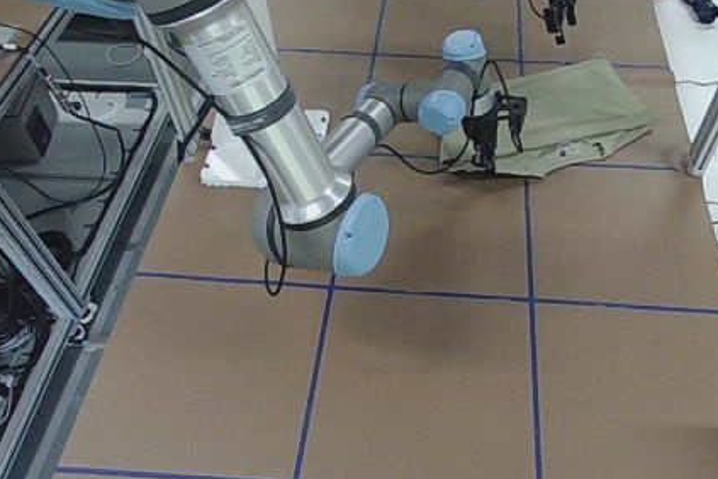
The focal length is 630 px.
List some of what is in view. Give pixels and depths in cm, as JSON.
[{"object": "aluminium frame rail structure", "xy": [0, 242], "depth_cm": 175.5}]
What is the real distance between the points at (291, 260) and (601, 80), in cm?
112.3
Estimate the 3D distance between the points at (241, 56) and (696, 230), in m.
1.043
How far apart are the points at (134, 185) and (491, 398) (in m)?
1.932
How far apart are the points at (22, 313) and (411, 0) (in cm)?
158.9
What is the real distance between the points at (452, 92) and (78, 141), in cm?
212.1
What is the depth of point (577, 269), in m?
1.294
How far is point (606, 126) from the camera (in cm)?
153.4
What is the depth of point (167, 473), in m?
1.035
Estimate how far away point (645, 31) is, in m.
1.793
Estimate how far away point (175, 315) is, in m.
1.219
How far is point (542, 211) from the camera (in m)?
1.385
